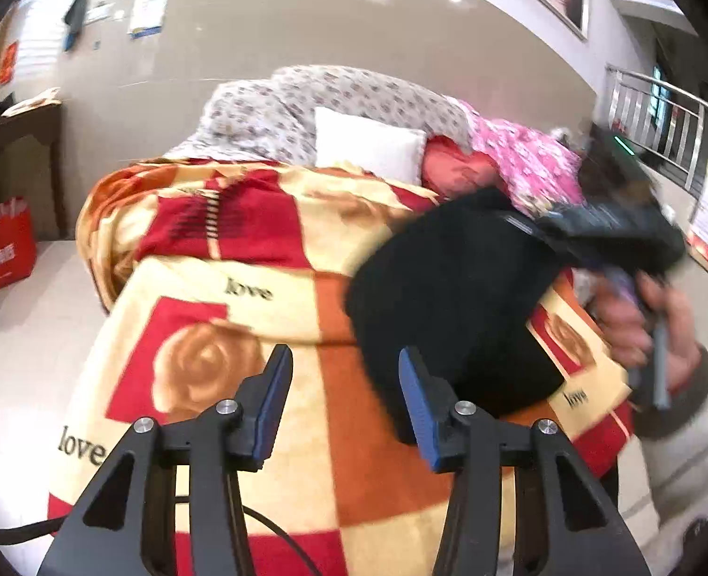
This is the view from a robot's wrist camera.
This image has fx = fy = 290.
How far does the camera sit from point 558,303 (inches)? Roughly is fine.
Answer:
Somewhere near 19 in.
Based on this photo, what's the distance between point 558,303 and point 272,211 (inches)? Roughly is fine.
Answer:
22 in or so.
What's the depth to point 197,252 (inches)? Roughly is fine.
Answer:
Point 197,252 sits about 13 in away.
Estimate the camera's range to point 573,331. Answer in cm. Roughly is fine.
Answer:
Depth: 42 cm.
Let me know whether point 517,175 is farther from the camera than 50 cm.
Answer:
yes
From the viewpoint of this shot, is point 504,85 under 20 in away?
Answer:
no
